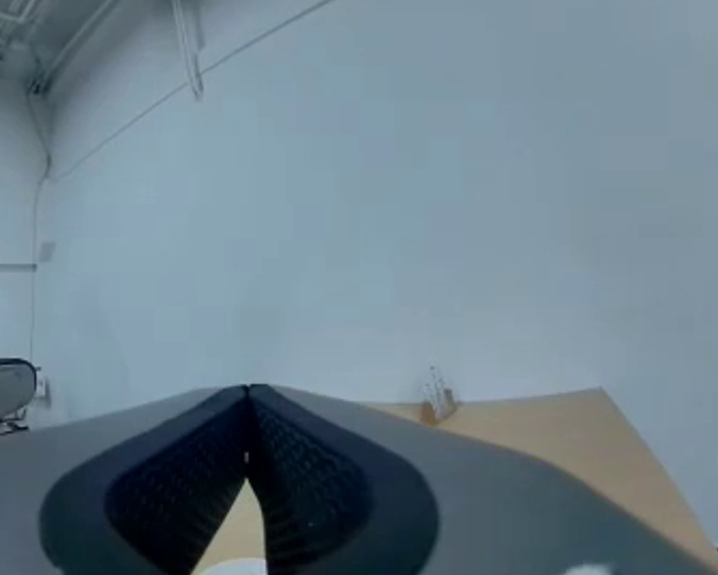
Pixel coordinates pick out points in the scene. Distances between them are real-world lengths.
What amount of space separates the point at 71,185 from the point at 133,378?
1.29 metres

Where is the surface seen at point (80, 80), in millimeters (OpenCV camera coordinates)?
(-1780, -1365, 1337)

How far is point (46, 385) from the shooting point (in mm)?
1602

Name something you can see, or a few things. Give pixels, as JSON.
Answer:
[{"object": "table", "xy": [536, 440]}]

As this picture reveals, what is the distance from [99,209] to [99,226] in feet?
0.32

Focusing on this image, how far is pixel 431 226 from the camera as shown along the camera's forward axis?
885 mm

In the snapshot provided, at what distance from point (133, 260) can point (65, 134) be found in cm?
128.1

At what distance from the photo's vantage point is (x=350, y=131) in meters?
0.92

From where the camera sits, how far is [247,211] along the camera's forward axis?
1.05 meters

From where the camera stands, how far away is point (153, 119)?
45.45 inches

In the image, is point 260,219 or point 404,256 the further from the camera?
point 260,219

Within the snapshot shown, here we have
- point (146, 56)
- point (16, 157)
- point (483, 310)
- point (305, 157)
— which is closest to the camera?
point (483, 310)

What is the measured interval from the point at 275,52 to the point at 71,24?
5.789 feet

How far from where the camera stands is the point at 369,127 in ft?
2.95

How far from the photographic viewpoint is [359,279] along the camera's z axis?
3.147 feet

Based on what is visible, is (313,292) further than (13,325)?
No

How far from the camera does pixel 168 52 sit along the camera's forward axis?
3.595 feet

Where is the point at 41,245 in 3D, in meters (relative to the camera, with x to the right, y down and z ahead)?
(-2.130, -0.209, 1.519)
